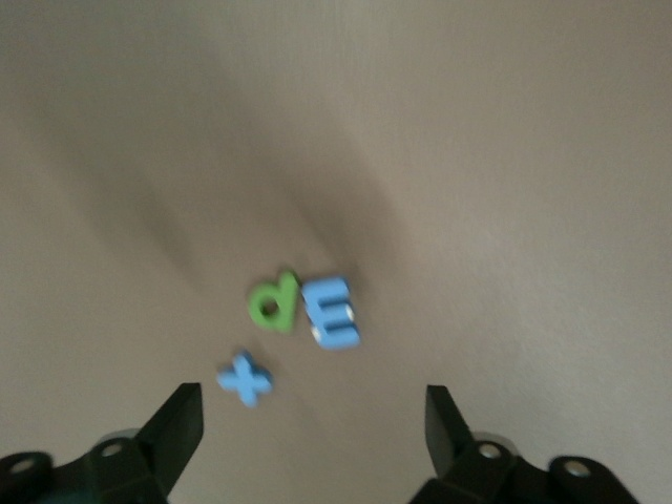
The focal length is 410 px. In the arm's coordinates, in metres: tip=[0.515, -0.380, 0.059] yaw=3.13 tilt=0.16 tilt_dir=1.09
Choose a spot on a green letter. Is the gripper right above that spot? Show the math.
Green letter: pixel (271, 305)
Going straight down, the gripper lands at: (328, 345)
Error right in the image ~ -0.031 m
Error up in the image ~ 0.021 m
Image right, in the arm's axes = (cos(yaw), sin(yaw)) = (cos(3.13), sin(3.13)) = (-1.000, 0.012)
Image up, in the arm's axes = (-sin(yaw), cos(yaw)) = (-0.012, -1.000)
Move = error right * image right + error up * image up = -0.031 * (-1.000, 0.012) + 0.021 * (-0.012, -1.000) = (0.031, -0.021) m
Target = tip + move = (0.515, -0.380) + (0.031, -0.021) = (0.546, -0.401) m
Distance to move = sqrt(0.031**2 + (-0.021)**2) = 0.037 m
Lined up (within 0.02 m)? 0.037 >= 0.02, so no
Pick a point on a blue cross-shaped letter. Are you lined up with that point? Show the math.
Blue cross-shaped letter: pixel (246, 378)
Going straight down, the gripper lands at: (328, 345)
Error right in the image ~ -0.048 m
Error up in the image ~ -0.022 m
Image right, in the arm's axes = (cos(yaw), sin(yaw)) = (cos(3.13), sin(3.13)) = (-1.000, 0.012)
Image up, in the arm's axes = (-sin(yaw), cos(yaw)) = (-0.012, -1.000)
Move = error right * image right + error up * image up = -0.048 * (-1.000, 0.012) + (-0.022) * (-0.012, -1.000) = (0.048, 0.021) m
Target = tip + move = (0.515, -0.380) + (0.048, 0.021) = (0.563, -0.359) m
Distance to move = sqrt(0.048**2 + 0.021**2) = 0.052 m
Lined up (within 0.02 m)? 0.052 >= 0.02, so no
